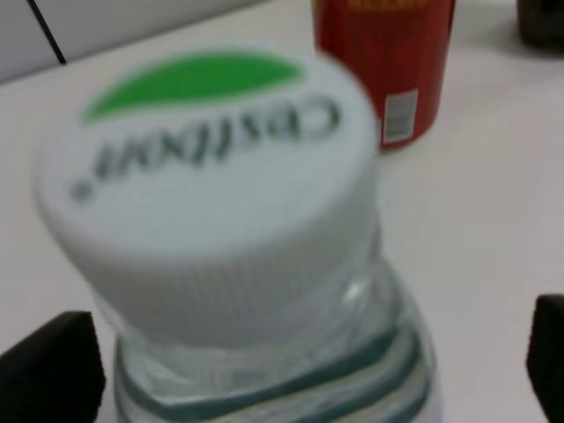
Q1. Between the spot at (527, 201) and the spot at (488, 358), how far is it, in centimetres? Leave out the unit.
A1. 8.5

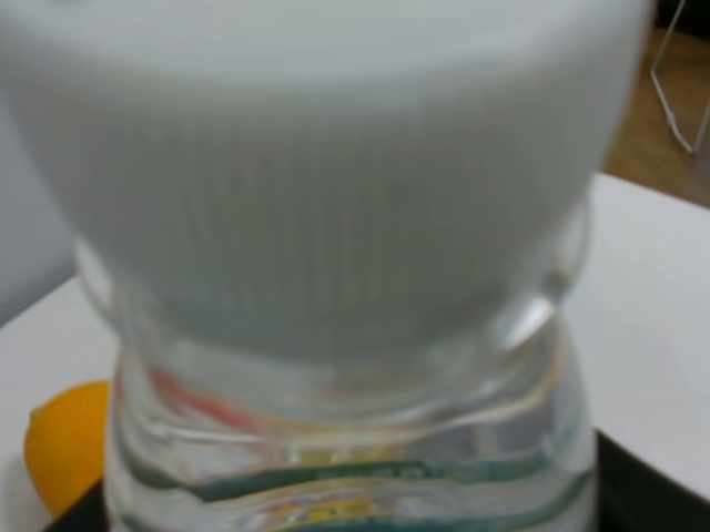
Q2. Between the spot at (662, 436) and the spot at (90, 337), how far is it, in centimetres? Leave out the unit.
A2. 28.2

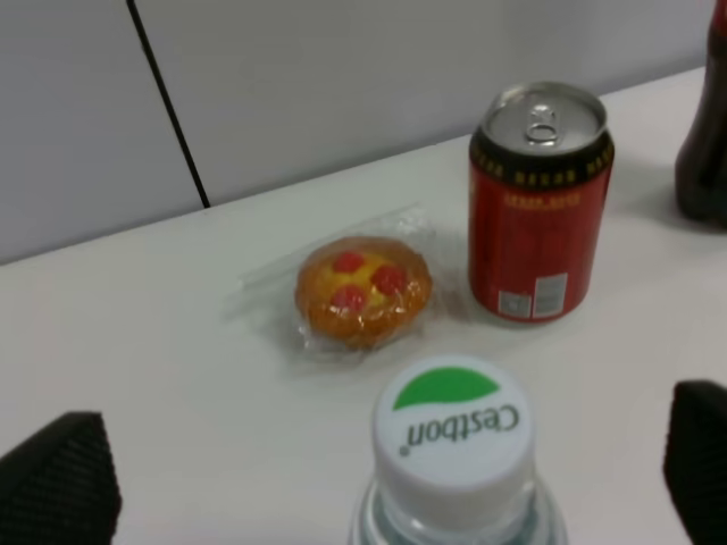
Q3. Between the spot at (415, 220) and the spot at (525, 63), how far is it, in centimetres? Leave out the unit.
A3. 14.8

